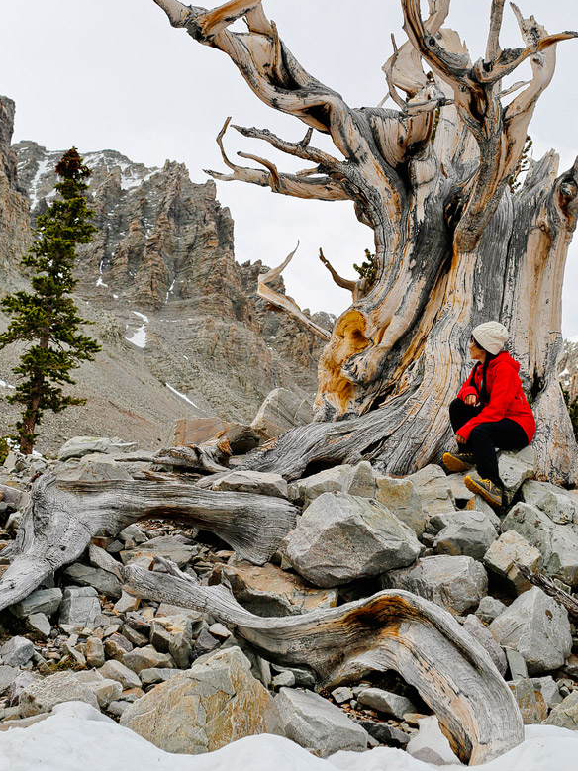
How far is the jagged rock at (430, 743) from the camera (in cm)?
262.5
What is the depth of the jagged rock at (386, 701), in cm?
295.1
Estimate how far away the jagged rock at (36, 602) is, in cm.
346.3
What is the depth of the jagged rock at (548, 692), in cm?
303.1
